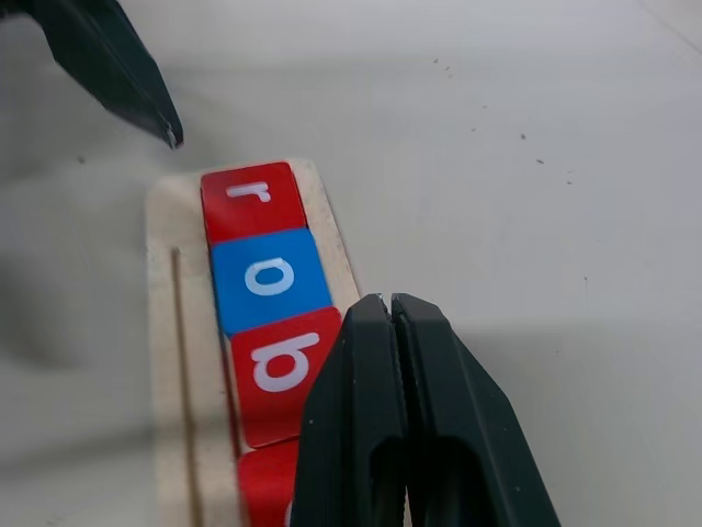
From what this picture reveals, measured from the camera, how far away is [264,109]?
7.41 inches

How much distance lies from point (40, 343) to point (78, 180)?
0.213 feet

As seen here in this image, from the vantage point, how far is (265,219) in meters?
0.148

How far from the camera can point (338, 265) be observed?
14.5cm

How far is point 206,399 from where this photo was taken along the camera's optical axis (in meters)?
0.121

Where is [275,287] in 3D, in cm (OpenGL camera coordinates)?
(-2.1, -0.8, -13.4)

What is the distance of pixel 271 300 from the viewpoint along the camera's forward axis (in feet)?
0.432

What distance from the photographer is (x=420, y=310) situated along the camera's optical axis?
0.083 meters

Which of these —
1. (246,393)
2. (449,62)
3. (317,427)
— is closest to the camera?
(317,427)

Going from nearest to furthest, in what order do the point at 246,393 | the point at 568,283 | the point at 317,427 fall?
the point at 317,427, the point at 246,393, the point at 568,283

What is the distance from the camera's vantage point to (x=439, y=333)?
7.4cm

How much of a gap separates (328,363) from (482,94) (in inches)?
6.92

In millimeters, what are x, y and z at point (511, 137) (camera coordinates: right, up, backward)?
(73, 55, -190)

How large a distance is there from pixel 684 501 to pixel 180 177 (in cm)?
18.8

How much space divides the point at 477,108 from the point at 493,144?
2.4 centimetres

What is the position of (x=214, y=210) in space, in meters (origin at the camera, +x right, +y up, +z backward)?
(-0.045, 0.018, -0.149)

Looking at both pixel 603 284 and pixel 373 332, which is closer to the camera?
pixel 373 332

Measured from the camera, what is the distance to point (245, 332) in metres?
0.126

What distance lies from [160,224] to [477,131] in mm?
137

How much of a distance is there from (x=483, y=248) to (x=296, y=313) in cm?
7.2

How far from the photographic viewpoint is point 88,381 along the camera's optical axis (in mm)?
122

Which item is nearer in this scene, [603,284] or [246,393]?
[246,393]
